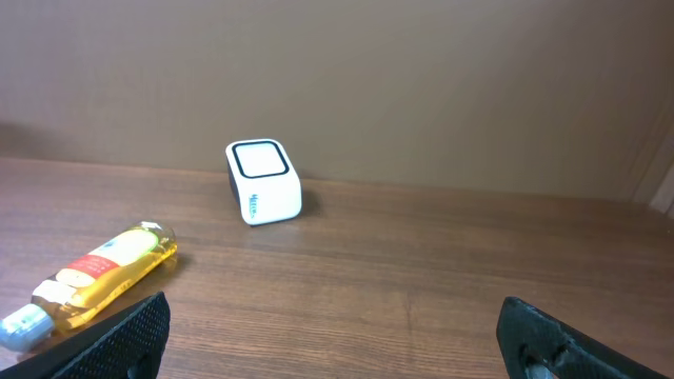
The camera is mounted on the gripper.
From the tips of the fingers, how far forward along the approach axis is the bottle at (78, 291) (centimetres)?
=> 16 cm
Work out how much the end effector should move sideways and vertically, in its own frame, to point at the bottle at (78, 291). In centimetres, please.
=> Left 23 cm / down 14 cm
